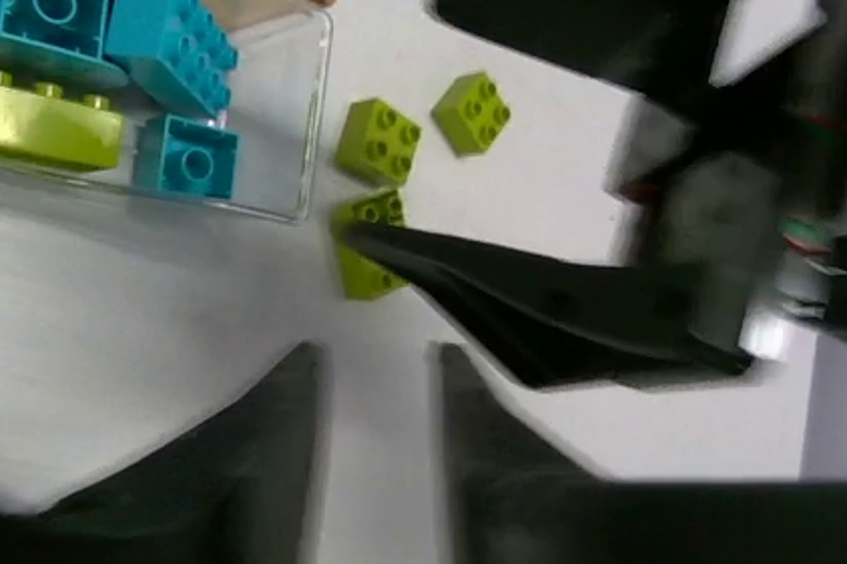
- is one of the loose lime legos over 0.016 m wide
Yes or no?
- yes
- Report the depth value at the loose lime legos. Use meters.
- about 0.364 m
